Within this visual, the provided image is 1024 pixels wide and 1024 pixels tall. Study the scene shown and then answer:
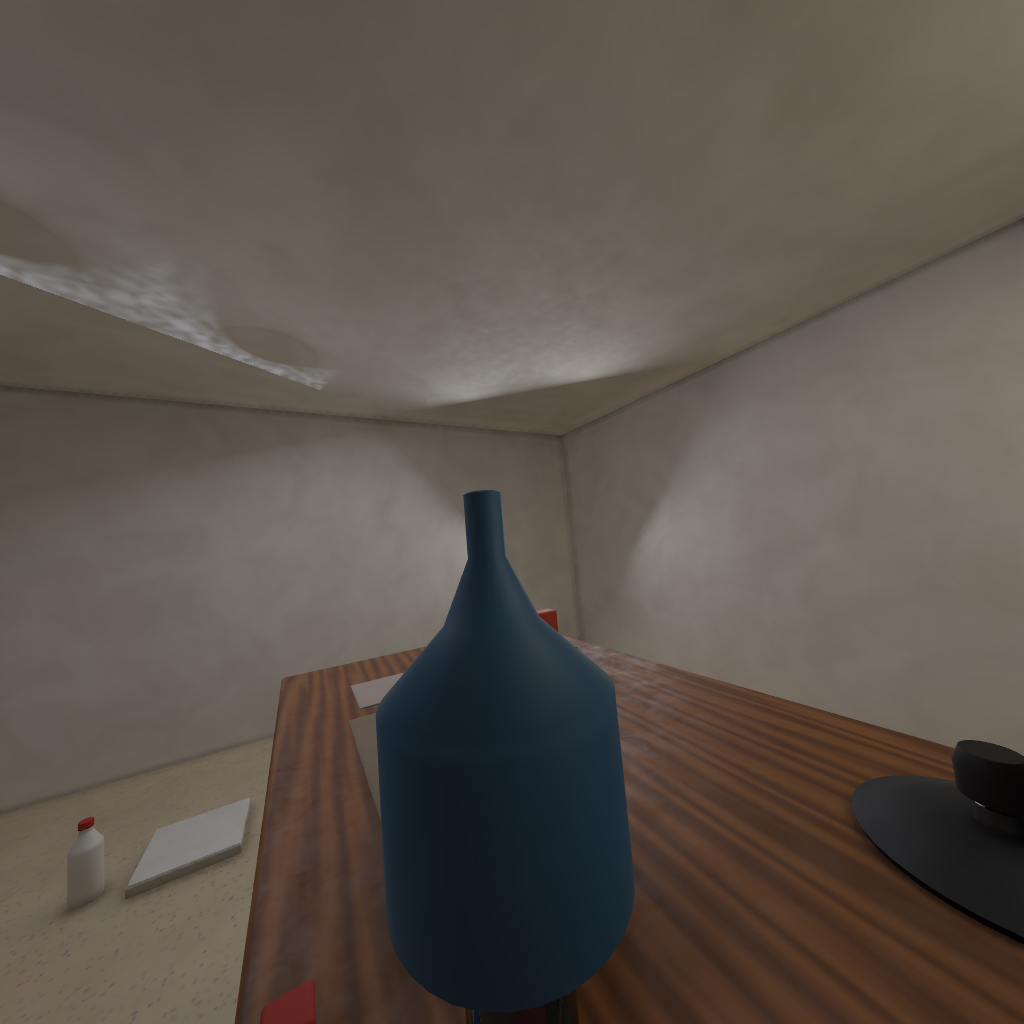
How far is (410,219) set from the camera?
4.035 feet

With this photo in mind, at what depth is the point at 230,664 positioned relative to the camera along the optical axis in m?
2.401

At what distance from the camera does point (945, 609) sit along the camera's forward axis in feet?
5.436

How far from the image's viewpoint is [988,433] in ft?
5.047

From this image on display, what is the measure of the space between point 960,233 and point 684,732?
2.309 m

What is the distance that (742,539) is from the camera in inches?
94.59

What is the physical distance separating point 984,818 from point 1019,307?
2.178 meters

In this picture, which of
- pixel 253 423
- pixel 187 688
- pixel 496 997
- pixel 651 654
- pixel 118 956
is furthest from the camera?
pixel 651 654

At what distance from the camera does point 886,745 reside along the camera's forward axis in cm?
57.1

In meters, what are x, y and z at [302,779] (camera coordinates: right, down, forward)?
(-0.345, 0.440, 0.610)

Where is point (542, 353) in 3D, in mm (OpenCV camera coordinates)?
(180, -938, 2193)

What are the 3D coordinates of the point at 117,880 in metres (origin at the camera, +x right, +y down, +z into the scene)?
(-1.507, 1.408, 1.415)

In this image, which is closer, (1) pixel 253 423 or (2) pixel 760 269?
(2) pixel 760 269

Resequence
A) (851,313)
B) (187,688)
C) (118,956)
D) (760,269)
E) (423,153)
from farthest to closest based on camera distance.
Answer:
(187,688)
(851,313)
(760,269)
(118,956)
(423,153)

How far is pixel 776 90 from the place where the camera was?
948 millimetres

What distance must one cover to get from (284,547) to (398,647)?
3.699 ft

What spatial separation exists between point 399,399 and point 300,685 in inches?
82.50

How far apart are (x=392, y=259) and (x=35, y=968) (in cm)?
254.3

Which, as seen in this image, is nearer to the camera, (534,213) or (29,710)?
(534,213)

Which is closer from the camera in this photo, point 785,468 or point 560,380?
point 785,468

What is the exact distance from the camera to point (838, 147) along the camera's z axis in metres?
1.109

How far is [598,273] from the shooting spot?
5.116 feet

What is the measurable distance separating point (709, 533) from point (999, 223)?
1.800m
